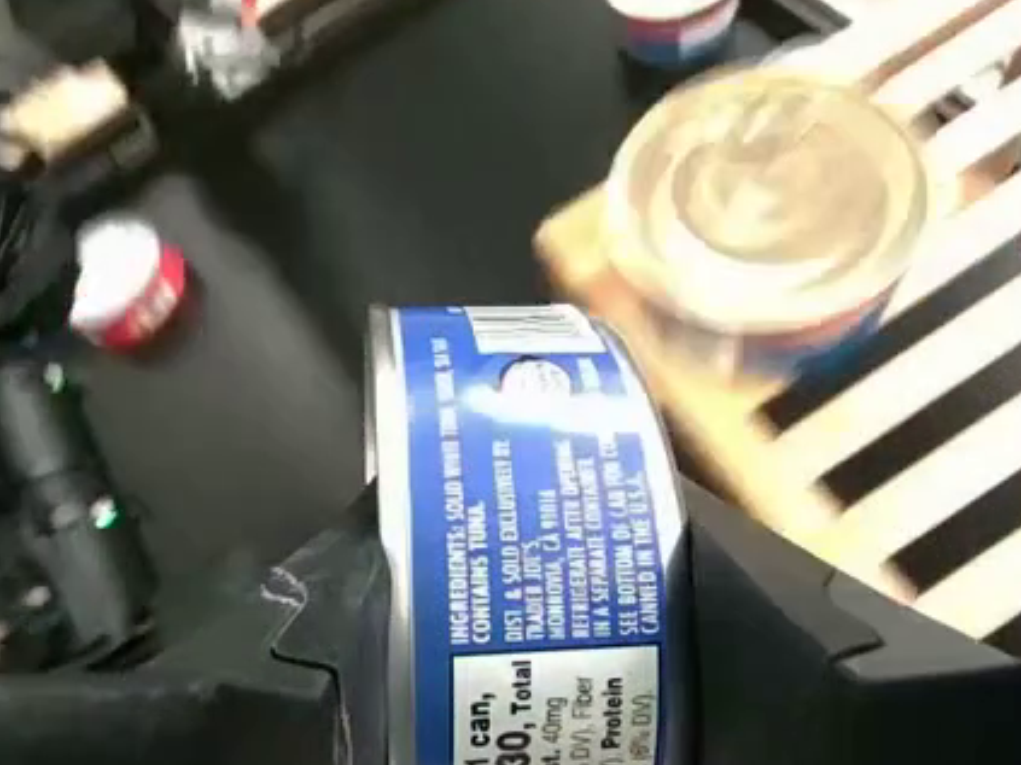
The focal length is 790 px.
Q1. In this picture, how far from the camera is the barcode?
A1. Approximately 0.103m.

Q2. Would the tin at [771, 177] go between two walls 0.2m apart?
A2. Yes.

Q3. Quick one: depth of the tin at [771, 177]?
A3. Approximately 0.217m.

